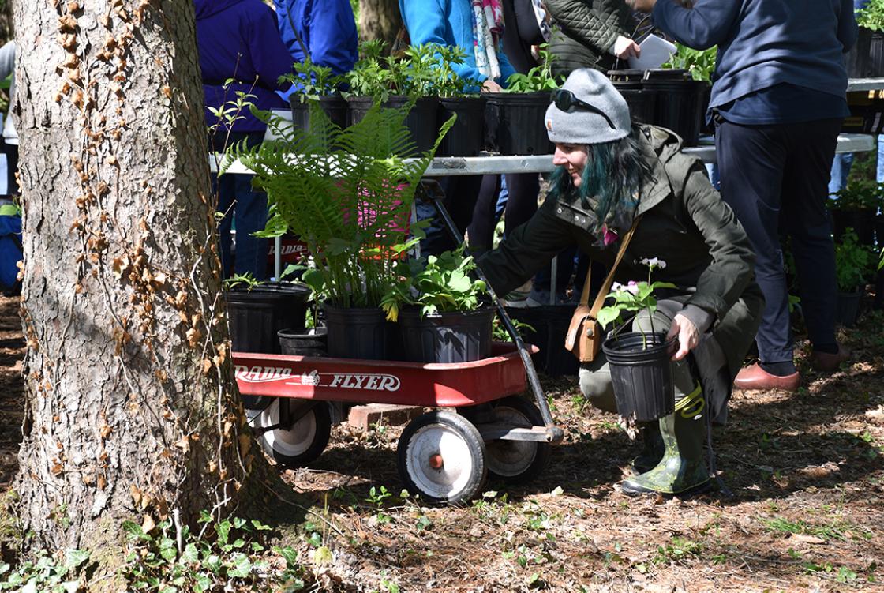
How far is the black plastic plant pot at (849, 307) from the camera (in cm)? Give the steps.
Edges: (849, 292), (849, 327)
True size ≈ 22.1 cm
Size in the image = 327 - 292 = 35 px
Focal length ≈ 2230 px
Distance = focal length · true size / size in the image = 2230 · 22.1 / 35 = 1408.1 cm
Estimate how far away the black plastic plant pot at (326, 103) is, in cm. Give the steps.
Edges: (291, 111), (347, 111)
True size ≈ 26.1 cm
Size in the image = 347 - 291 = 56 px
Distance = focal length · true size / size in the image = 2230 · 26.1 / 56 = 1039.3 cm
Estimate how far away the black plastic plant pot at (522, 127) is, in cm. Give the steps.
Edges: (484, 144), (552, 144)
True size ≈ 32.2 cm
Size in the image = 552 - 484 = 68 px
Distance = focal length · true size / size in the image = 2230 · 32.2 / 68 = 1056.0 cm
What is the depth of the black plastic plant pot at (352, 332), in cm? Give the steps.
Edges: (326, 332), (388, 332)
True size ≈ 22.7 cm
Size in the image = 388 - 326 = 62 px
Distance = focal length · true size / size in the image = 2230 · 22.7 / 62 = 816.5 cm
